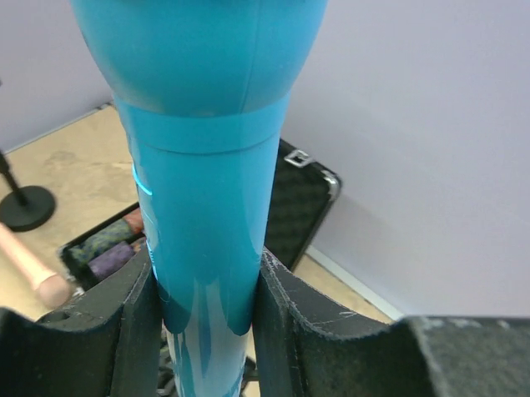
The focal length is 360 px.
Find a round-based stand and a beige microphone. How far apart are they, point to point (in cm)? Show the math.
Round-based stand: at (21, 217), depth ~ 67.3 cm
Beige microphone: at (50, 287), depth ~ 54.8 cm
Difference across the image ~ 15.1 cm
Depth difference = 67.3 - 54.8 = 12.5 cm
Distance = sqrt(difference across the image**2 + depth difference**2) = sqrt(15.1**2 + 12.5**2) = 19.6 cm
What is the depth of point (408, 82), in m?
0.393
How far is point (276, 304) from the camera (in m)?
0.098
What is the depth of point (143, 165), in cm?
7.0
